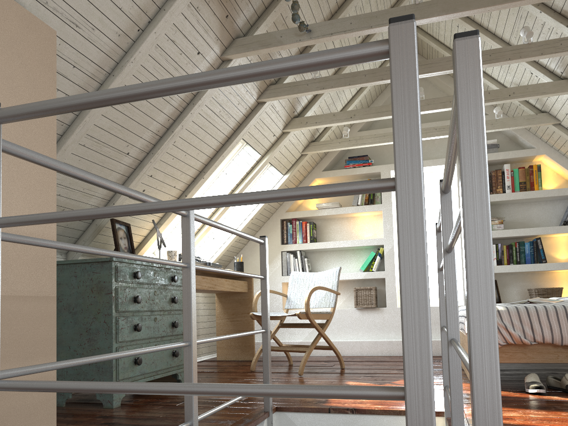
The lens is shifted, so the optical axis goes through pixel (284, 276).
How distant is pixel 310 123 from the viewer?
12.4 ft

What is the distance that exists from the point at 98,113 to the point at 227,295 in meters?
2.52

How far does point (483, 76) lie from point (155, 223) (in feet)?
9.77

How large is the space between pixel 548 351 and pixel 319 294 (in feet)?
5.64

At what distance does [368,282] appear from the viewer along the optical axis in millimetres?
4926

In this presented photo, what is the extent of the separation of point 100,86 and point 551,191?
3.82 m

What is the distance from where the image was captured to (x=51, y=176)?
1.77m

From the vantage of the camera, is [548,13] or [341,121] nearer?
[548,13]

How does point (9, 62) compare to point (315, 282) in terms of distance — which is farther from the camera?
point (315, 282)

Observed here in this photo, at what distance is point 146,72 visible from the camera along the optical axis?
7.86ft

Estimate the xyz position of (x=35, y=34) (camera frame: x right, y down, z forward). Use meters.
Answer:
(-0.88, -0.86, 1.74)

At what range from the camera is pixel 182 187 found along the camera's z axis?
3393 millimetres

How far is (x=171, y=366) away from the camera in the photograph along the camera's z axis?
3.00 m

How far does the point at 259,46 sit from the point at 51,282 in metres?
1.70

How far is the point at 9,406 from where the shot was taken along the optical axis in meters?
1.55

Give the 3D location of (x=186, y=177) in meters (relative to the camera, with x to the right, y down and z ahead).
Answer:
(-0.67, -0.68, 3.34)

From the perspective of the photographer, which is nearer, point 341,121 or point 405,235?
point 405,235

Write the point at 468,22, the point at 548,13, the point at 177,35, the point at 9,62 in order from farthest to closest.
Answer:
the point at 468,22 → the point at 548,13 → the point at 177,35 → the point at 9,62

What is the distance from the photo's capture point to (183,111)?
2804 mm

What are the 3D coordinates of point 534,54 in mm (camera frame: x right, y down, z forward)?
(1441, -1274, 2801)

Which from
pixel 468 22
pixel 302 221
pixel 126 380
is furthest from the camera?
pixel 302 221

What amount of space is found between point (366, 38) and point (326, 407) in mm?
2873

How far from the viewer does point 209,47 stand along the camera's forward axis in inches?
102
